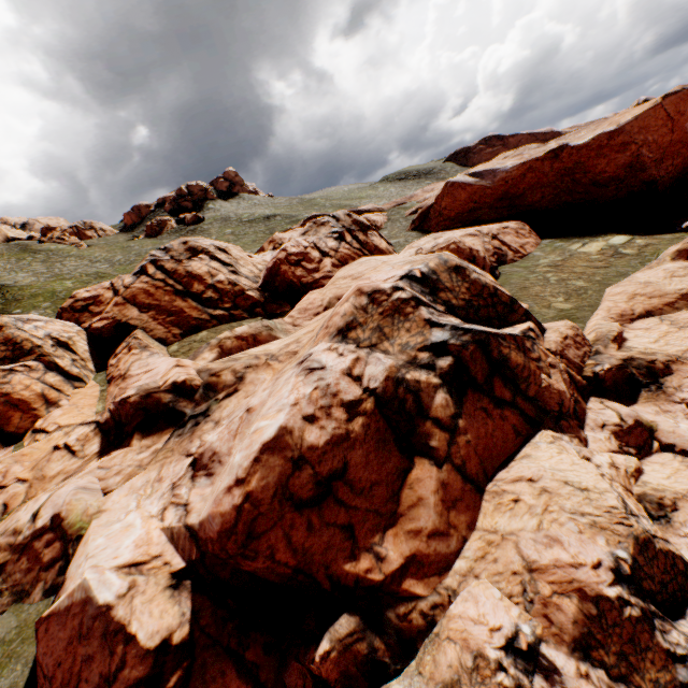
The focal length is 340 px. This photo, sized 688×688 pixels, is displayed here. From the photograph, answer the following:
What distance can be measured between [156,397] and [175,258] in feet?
66.9

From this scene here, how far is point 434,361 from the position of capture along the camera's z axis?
35.6ft

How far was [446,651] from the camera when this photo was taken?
688 centimetres

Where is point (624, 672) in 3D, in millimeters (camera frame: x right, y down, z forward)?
(4814, 5646, 5914)

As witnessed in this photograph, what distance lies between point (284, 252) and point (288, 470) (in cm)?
2547

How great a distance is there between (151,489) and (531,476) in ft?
42.8

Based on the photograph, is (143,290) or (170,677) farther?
(143,290)

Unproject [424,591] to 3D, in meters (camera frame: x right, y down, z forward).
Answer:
(1.85, 5.73, 7.95)

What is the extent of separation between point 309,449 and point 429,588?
4.22 metres

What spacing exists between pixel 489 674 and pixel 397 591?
2285 mm

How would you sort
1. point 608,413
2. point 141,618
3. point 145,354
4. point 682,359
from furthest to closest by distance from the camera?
point 145,354 > point 682,359 > point 608,413 > point 141,618

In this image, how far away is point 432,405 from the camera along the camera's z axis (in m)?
10.1

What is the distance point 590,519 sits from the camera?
24.4 ft

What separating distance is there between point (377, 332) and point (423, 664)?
28.4 feet

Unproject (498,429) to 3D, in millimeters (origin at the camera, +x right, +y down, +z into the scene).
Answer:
(4681, 2593, 10438)

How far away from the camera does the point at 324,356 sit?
11.9 metres

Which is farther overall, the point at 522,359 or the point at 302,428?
the point at 522,359

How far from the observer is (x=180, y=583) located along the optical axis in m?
9.40

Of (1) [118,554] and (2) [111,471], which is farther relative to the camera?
(2) [111,471]

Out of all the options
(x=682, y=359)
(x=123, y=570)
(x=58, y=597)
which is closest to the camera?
(x=123, y=570)

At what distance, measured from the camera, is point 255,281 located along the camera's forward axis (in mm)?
32906

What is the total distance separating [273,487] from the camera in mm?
8266

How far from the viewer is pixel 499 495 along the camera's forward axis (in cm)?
905
